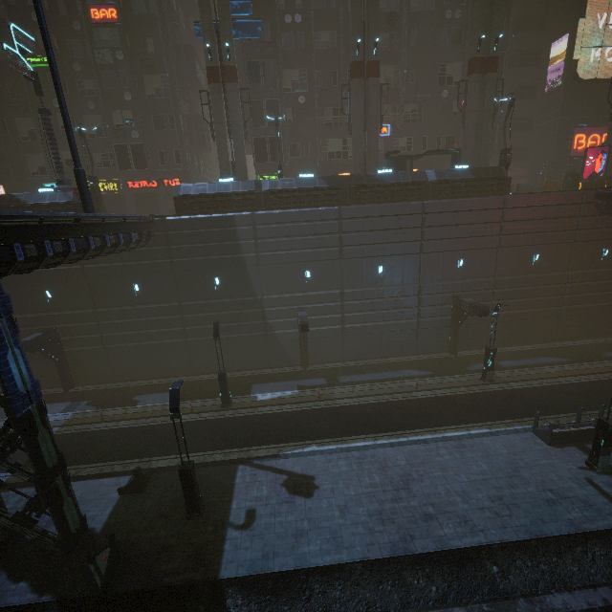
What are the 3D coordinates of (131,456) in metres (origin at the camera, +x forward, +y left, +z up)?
(15.98, 9.11, -7.86)

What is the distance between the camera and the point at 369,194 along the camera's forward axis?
2170 cm

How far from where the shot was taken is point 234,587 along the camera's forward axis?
1024 cm

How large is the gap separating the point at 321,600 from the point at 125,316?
66.6 feet

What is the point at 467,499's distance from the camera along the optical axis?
12477mm

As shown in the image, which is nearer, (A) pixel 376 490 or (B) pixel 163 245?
(A) pixel 376 490

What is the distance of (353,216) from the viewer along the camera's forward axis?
21.5 m

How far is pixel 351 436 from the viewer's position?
16406 mm

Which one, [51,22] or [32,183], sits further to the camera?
[32,183]

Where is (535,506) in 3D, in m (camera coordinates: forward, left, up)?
(12.02, -9.03, -7.87)

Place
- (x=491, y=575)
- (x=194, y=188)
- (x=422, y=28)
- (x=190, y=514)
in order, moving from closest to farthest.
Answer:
(x=491, y=575), (x=190, y=514), (x=194, y=188), (x=422, y=28)

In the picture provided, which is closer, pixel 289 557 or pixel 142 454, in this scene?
pixel 289 557

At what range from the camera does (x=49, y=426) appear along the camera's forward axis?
1079 cm

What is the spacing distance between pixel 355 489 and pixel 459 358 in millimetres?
15223

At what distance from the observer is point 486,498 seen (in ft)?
40.9

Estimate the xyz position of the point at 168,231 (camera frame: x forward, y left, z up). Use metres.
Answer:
(21.06, 9.45, 5.10)

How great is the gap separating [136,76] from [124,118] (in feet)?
12.8

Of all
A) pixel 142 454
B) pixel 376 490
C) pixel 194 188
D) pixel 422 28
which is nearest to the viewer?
pixel 376 490

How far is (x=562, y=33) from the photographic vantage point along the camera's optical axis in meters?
29.5

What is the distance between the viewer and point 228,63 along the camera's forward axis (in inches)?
870

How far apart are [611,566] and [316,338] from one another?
58.2ft

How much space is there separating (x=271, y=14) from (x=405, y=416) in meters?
33.2

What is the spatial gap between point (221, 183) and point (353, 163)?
1075cm
